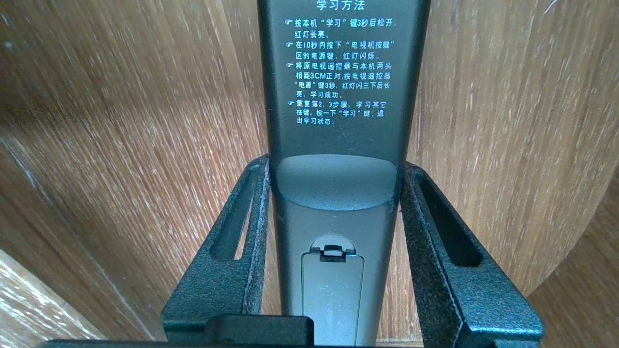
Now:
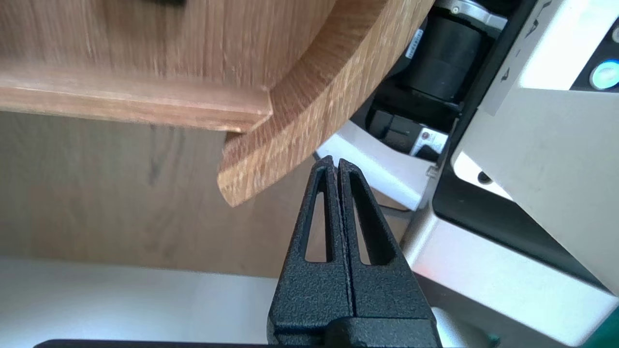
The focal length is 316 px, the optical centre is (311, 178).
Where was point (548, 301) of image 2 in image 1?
out of view
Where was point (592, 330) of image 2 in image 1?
out of view
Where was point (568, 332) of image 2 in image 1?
out of view
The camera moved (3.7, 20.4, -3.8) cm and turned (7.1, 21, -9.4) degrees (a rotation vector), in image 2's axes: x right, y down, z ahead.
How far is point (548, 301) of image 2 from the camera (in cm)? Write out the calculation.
Match in image 1: out of view, so can't triangulate
Estimated depth ≈ 22.7 cm
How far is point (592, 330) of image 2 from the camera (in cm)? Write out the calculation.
Match in image 1: out of view, so can't triangulate
Estimated depth ≈ 22.2 cm
